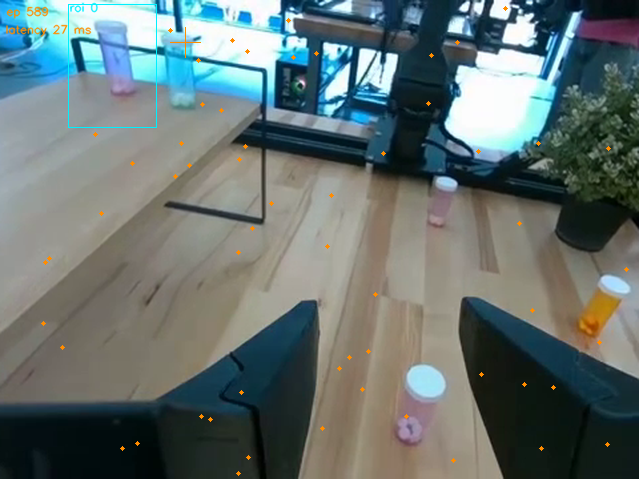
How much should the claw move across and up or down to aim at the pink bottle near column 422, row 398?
37mm to the right; 135mm down.
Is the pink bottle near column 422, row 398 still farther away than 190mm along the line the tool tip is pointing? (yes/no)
No.
